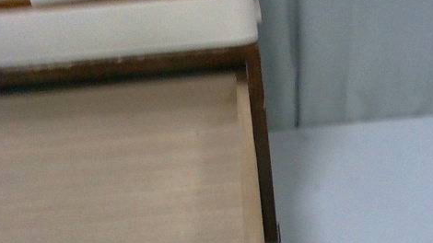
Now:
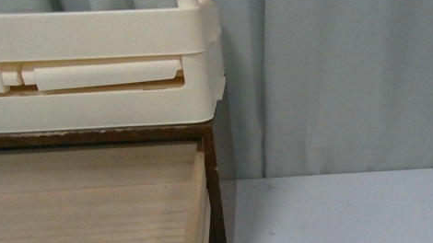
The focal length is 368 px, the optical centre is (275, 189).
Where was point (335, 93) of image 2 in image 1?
[384, 21]
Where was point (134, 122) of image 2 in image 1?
[158, 47]
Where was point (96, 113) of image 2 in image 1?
[109, 36]
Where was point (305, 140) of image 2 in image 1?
[346, 81]
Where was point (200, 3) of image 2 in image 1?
out of view
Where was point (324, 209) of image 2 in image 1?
[372, 159]
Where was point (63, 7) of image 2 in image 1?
out of view
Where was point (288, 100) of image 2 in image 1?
[328, 33]
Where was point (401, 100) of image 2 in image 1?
out of view
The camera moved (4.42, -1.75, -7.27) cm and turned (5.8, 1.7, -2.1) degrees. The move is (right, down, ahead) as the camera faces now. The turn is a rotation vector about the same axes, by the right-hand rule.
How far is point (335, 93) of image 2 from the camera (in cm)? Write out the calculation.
Same point in image 1: (384, 21)
Lens distortion: small
Without the rotation = (384, 21) rotated by (-5.8, -1.7, 2.1) degrees = (373, 69)
Disparity in x = 373 - 335 = 38 px
Pixels from centre = 373 - 275 = 98 px
Depth = (focal length * move right - pixels from centre * move ahead) / disparity = (368 * 4.42 - 98 * (-7.27)) / 38 = (1626.56 - (-712.46)) / 38 = 2339.02 / 38 = 61.6 cm
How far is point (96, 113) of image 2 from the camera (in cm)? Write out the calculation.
Same point in image 1: (109, 36)
Lens distortion: small
Without the rotation = (109, 36) rotated by (-5.8, -1.7, 2.1) degrees = (107, 70)
Disparity in y = 70 - 113 = -43 px
Pixels from centre = 70 - 189 = -119 px
Depth = (focal length * move down - pixels from centre * move ahead) / disparity = (368 * (-1.75) - (-119) * (-7.27)) / (-43) = (-644 - 865.13) / (-43) = -1509.13 / (-43) = 35.1 cm
